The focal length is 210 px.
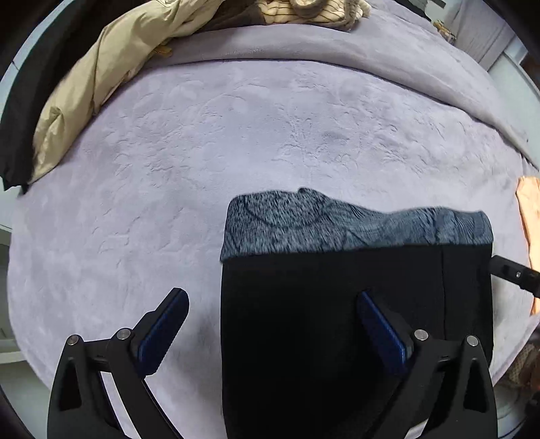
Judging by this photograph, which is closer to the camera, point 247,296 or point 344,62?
point 247,296

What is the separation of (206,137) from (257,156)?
0.06 metres

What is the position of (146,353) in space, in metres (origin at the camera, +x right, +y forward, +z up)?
(-0.049, 0.060, -0.048)

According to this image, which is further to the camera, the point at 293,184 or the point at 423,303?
the point at 293,184

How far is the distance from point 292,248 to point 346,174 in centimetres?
12.1

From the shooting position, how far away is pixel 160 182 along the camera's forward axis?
0.580 feet

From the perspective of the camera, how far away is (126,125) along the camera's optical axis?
0.19 meters

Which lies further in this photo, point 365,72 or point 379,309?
point 365,72

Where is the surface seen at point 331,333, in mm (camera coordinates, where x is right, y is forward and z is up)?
(32, 96, -54)

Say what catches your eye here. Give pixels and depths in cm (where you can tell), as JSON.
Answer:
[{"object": "grey patterned waistband", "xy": [338, 226], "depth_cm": 11.3}, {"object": "orange cloth", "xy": [532, 220]}, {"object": "lilac cover", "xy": [236, 135], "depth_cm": 18.9}, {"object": "folded black pants", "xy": [321, 321], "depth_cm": 9.8}]

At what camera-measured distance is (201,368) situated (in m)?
0.14

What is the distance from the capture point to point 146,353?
6.0cm

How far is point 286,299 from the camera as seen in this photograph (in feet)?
0.33

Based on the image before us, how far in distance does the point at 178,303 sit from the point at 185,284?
0.07 m

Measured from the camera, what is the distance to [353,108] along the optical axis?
0.20m

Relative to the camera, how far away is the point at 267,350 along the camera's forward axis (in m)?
0.09

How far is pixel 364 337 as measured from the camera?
3.77 inches

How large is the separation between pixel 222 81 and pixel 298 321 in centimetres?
27.0
